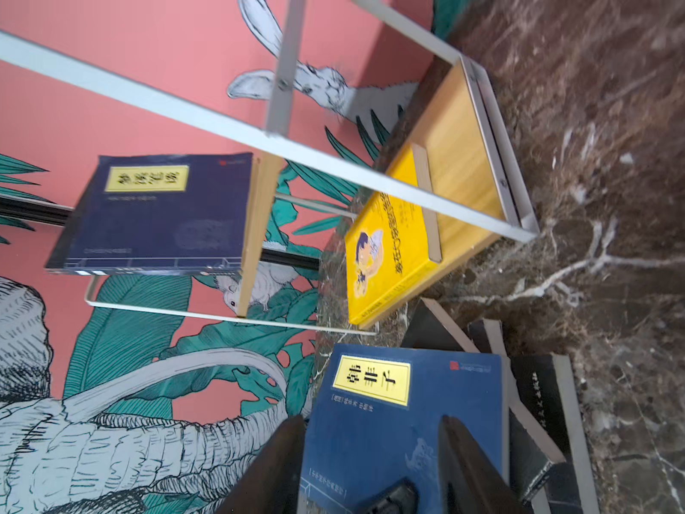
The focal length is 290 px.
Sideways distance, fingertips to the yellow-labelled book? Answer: Close to 2.8 cm to the right.
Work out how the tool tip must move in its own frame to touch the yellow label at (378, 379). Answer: Move 0.8 cm to the right, 11.2 cm down and 12.4 cm forward.
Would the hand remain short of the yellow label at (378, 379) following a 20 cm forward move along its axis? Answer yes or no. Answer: No
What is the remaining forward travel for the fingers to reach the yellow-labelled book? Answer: Roughly 26.2 cm ahead of the tips.
